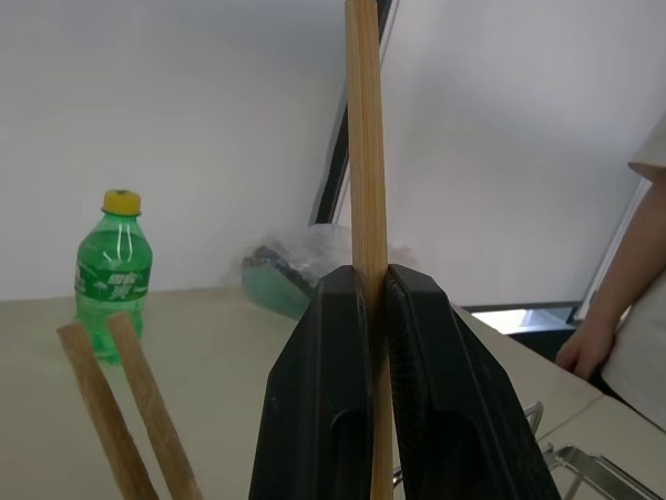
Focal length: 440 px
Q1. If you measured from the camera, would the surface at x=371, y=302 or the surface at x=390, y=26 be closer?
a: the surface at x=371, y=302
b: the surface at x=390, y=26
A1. a

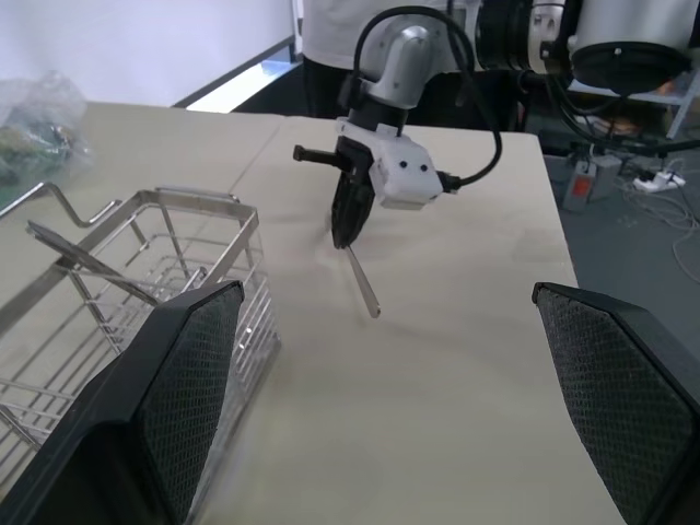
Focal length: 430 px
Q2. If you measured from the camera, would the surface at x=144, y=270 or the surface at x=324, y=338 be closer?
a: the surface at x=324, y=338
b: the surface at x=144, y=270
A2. a

